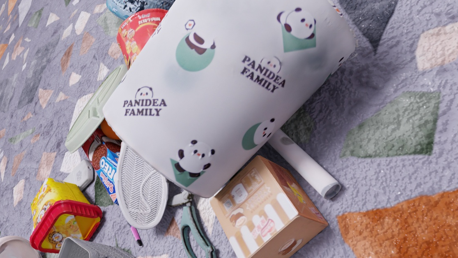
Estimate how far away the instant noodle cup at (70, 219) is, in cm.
75.9
